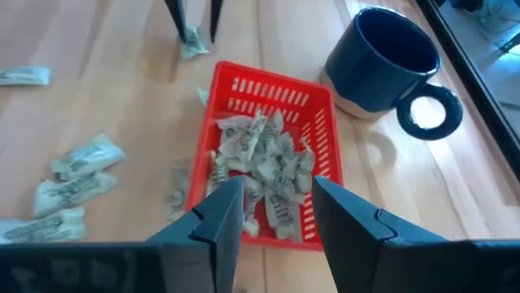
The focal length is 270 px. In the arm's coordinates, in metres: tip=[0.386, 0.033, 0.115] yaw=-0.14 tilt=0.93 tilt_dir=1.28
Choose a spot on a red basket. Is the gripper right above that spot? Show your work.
Red basket: at (249, 89)
Going straight down, the gripper lands at: (249, 235)
Offset right in the image ≈ -0.001 m
Offset up in the image ≈ 0.135 m
Image right, in the arm's axes = (cos(yaw), sin(yaw)) = (cos(-0.14), sin(-0.14)) = (0.990, -0.140)
Image up, in the arm's axes = (-sin(yaw), cos(yaw)) = (0.140, 0.990)
Move = offset right × image right + offset up × image up = -0.001 × (0.990, -0.140) + 0.135 × (0.140, 0.990) = (0.018, 0.134) m
New position = tip + move = (0.386, 0.033) + (0.018, 0.134) = (0.404, 0.167) m
Length of the move = √(0.018² + 0.134²) = 0.135 m
Lined up (within 0.02 m)? 0.135 ≥ 0.02, so no
